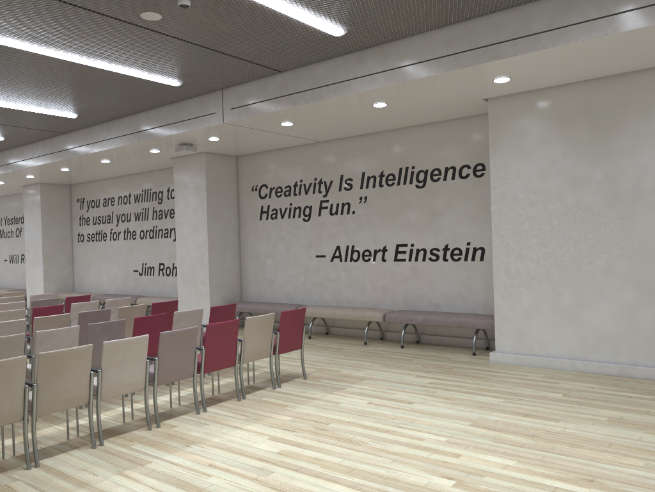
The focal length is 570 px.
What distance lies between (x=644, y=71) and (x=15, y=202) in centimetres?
1774

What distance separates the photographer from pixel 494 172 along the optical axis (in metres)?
7.53

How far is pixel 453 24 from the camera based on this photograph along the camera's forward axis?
618 centimetres

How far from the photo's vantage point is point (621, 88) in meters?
6.58

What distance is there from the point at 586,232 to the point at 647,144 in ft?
3.88

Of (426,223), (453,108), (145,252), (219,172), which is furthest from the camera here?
(145,252)

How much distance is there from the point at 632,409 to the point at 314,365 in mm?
3875

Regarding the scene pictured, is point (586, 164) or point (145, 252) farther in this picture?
point (145, 252)

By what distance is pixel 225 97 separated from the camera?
844 cm

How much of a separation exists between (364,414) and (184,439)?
1.69 meters

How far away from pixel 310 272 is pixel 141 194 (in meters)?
5.60

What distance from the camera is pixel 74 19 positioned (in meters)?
5.73

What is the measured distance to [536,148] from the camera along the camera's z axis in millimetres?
7184

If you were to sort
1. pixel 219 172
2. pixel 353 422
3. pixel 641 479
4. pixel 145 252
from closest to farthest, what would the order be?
pixel 641 479 → pixel 353 422 → pixel 219 172 → pixel 145 252

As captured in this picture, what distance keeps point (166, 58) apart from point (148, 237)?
7.38m

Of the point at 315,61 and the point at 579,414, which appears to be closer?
the point at 579,414

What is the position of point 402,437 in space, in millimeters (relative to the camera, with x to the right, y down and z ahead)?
(630, 1616, 4798)

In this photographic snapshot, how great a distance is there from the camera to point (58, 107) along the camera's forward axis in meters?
9.21

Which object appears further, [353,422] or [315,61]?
[315,61]

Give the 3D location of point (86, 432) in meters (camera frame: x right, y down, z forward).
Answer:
(-2.21, 1.70, 5.20)

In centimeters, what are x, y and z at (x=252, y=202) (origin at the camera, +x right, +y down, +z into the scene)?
(-151, -90, 1149)

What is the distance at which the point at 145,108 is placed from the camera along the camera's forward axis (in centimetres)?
949

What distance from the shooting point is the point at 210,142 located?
33.0 ft
